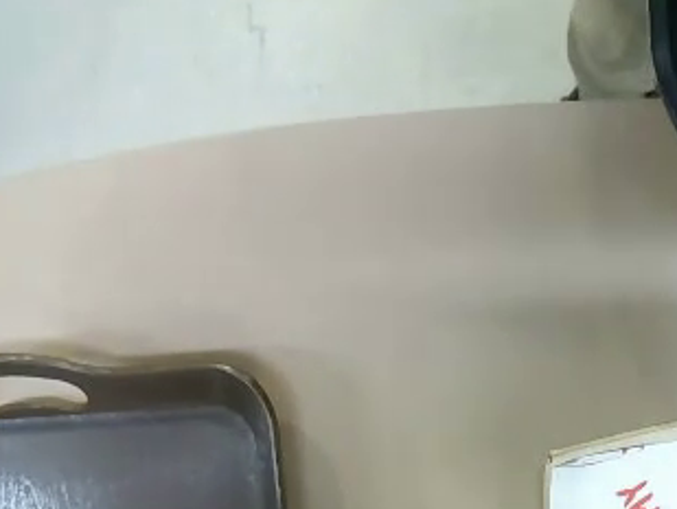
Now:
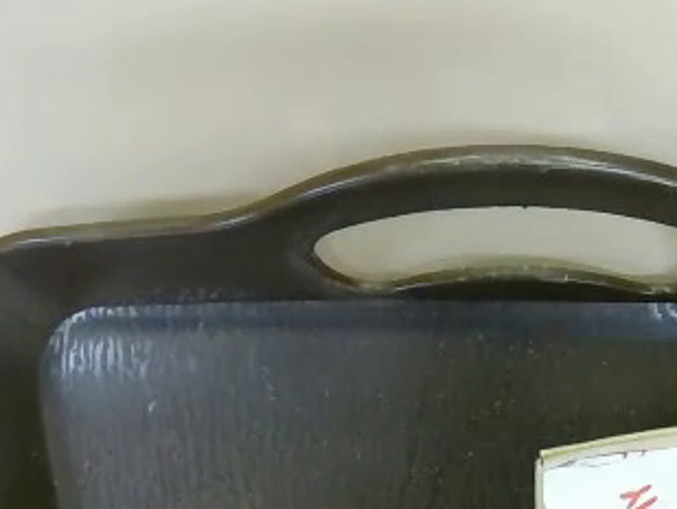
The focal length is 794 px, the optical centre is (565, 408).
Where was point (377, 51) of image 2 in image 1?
out of view
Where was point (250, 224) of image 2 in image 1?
out of view
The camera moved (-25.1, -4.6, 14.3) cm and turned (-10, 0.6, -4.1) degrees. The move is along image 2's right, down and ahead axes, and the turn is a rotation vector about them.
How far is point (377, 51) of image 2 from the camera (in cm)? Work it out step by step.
Match in image 1: out of view, so can't triangulate
Estimated depth ~ 16.5 cm
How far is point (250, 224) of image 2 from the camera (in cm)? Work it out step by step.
Match in image 1: out of view, so can't triangulate
Estimated depth ~ 14.8 cm
